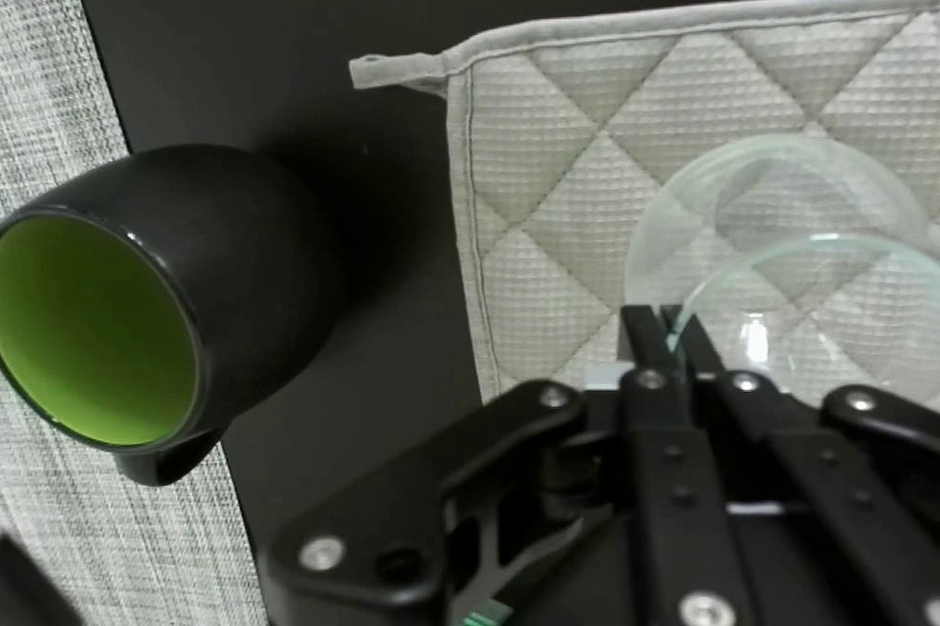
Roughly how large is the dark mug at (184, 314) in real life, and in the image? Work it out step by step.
Physical size ≈ 9.5 cm
Opposite edges: (65, 182), (262, 399)
Size in the image = √((262 - 65)² + (399 - 182)²) = 293 px
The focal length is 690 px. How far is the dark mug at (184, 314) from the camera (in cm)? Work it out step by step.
Depth = focal length · physical size / size in the image = 690 · 9.5 / 293 = 22.4 cm
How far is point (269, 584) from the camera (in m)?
0.082
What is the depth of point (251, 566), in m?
0.396
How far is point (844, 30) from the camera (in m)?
0.230
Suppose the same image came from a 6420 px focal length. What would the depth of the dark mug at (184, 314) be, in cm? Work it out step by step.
Depth = focal length · physical size / size in the image = 6420 · 9.5 / 293 = 208.2 cm
